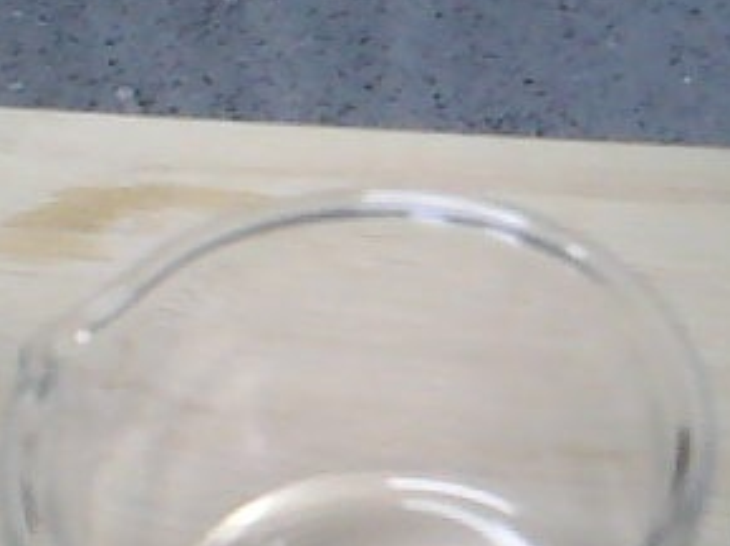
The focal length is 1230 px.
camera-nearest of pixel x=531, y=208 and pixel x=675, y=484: pixel x=675, y=484
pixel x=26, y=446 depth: 92 mm
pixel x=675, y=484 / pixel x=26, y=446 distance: 86 mm
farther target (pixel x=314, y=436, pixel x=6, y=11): pixel x=6, y=11
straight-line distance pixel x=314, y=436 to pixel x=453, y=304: 24 mm
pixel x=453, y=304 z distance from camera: 135 mm
